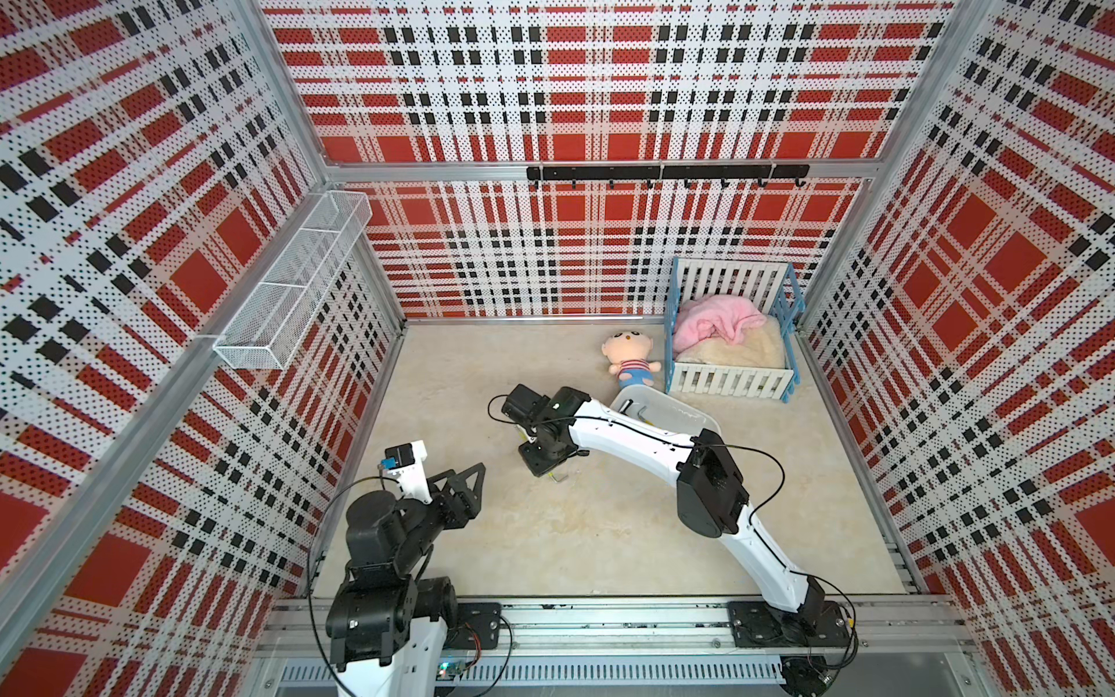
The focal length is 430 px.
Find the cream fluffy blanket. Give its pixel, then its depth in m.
(763, 347), 1.059 m
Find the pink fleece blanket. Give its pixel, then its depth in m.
(700, 316), 1.019 m
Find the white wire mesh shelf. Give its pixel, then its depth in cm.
(264, 333), 69.5 cm
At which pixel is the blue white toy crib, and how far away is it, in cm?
(730, 326), 101.5 cm
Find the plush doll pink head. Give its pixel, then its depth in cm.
(627, 352), 106.8 cm
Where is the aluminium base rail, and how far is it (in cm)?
(508, 649), 72.2 cm
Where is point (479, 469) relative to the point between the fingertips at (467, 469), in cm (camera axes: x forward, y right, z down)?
-2.8, 2.8, -0.6
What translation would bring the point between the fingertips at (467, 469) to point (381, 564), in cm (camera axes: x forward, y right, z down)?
-20.7, -4.4, 6.0
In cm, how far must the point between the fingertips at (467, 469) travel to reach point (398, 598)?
23.6
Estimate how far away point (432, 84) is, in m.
0.798
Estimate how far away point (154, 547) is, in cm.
56.1
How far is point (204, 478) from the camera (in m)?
0.636
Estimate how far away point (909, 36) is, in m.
0.753
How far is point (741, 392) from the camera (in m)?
1.049
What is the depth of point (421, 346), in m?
1.193
